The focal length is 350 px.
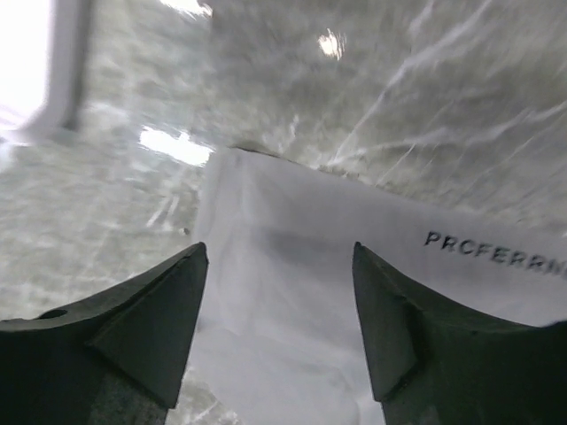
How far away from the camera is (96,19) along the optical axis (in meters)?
0.170

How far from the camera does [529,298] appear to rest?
17.2cm

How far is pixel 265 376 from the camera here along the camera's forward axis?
0.226m

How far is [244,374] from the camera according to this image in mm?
229

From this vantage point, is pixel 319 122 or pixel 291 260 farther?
pixel 291 260

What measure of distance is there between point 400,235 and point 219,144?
0.103 meters

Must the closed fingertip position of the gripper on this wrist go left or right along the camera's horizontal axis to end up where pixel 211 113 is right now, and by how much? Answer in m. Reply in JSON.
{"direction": "left", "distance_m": 0.034}

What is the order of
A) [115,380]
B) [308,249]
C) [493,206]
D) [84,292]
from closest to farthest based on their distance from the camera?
[115,380] < [493,206] < [308,249] < [84,292]

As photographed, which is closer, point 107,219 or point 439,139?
point 439,139

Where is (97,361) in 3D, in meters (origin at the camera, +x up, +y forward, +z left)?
(-0.030, 0.068, 0.038)

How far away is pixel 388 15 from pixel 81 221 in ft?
0.673

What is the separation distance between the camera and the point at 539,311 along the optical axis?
0.173m

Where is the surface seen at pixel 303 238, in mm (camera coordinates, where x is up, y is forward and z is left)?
(-15, 186, -7)

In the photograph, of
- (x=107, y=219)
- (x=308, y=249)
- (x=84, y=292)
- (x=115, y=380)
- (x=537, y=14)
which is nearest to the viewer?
(x=115, y=380)

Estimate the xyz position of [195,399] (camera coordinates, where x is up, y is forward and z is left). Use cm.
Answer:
(-13.6, 24.8, 6.8)

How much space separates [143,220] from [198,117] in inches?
2.84

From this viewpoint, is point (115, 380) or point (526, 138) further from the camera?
point (526, 138)

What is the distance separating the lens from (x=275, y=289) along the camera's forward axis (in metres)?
0.201

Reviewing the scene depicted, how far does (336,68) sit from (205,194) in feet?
0.304

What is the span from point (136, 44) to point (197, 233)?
10.2cm

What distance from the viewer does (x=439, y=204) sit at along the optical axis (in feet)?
0.542

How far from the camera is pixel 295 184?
0.581ft

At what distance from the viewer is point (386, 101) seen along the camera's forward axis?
15.5cm

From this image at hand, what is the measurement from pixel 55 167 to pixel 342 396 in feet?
0.736

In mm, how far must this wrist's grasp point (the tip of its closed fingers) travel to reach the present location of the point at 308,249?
42

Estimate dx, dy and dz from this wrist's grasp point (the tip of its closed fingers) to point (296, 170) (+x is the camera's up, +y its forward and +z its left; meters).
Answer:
(0.038, 0.025, -0.008)

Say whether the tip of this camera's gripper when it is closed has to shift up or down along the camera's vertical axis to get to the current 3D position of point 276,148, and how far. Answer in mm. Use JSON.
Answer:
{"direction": "up", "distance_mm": 49}
